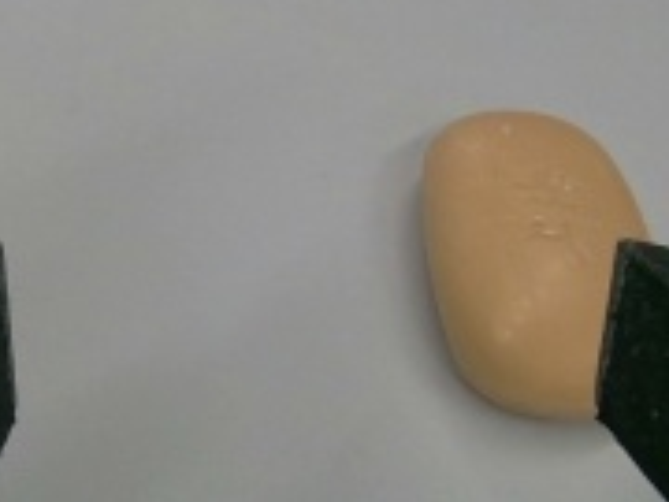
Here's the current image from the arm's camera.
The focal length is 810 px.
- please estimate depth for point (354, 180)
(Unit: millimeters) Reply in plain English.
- Estimated at 241 millimetres.
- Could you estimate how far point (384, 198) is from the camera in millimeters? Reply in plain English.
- Roughly 239 millimetres from the viewpoint.
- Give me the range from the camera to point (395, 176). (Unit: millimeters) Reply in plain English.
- About 245 millimetres.
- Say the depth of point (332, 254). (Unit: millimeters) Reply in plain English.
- I'd estimate 224 millimetres.
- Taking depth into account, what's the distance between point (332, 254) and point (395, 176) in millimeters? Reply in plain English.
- Somewhere around 36 millimetres.
